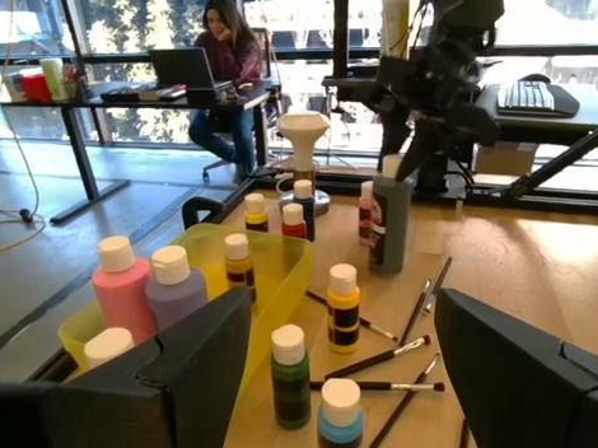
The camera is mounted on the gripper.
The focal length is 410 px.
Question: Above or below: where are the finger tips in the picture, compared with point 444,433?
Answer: above

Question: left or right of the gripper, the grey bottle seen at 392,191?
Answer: right

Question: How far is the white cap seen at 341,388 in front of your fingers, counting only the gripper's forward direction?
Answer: 0.137 m

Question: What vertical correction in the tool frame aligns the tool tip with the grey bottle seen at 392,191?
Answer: 0.069 m down

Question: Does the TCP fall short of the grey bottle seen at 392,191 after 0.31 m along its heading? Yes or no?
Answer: yes

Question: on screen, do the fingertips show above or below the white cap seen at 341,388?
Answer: above

